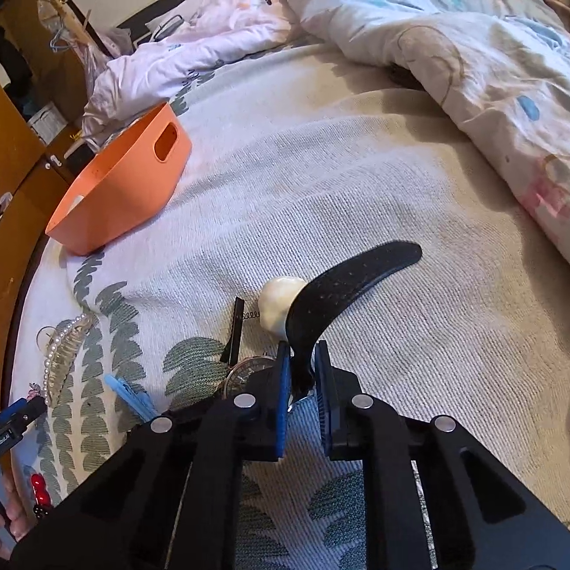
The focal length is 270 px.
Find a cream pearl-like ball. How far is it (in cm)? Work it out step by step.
Location: (276, 301)
Edge pixels: (268, 332), (287, 276)
Size in the image = √((287 - 268)² + (332 - 276)²) = 59 px
Real size ≈ 2.8 cm
Distance = focal length × real size / size in the image = 270 × 2.8 / 59 = 12.8 cm
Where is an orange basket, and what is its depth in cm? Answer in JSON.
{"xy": [126, 184], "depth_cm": 18.3}
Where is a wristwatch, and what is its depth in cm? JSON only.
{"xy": [340, 289], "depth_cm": 10.6}
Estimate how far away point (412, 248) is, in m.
0.126
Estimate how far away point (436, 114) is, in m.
0.189
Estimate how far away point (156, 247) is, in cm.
19.7
